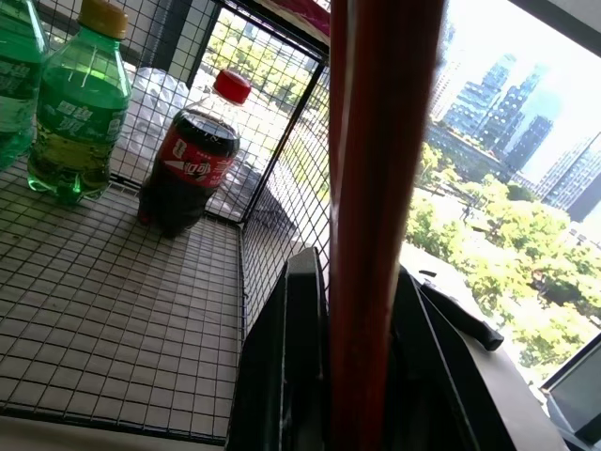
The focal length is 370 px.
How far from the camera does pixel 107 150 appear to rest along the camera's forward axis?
29.4cm

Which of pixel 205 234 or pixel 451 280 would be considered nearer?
pixel 205 234

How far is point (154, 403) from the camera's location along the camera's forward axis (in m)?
0.21

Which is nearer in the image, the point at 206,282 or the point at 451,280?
the point at 206,282

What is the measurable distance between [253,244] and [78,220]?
16.2 cm

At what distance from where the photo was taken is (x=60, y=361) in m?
0.20

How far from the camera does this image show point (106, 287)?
0.857 feet

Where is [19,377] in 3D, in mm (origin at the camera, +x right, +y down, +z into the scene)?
(-137, 76, 184)

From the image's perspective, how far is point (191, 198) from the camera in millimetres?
319

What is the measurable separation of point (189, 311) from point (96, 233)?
10.3 cm

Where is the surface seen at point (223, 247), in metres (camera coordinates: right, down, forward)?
(-0.070, 0.023, 0.371)

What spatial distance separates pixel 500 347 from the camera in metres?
0.53

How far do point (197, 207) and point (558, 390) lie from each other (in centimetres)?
118.8

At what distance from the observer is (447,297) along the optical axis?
1.711ft

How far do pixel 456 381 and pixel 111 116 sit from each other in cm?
29.1

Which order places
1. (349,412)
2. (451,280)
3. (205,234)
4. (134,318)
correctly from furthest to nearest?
(451,280)
(205,234)
(134,318)
(349,412)

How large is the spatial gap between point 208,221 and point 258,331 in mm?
341

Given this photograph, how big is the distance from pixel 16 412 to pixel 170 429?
0.07m

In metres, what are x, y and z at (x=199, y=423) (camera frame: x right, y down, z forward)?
(-0.053, 0.112, 0.208)

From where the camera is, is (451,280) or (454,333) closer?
(454,333)

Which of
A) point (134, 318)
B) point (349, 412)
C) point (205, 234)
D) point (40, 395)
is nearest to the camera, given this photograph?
point (349, 412)

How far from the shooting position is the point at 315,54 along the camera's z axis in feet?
1.12

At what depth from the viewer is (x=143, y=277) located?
287 mm
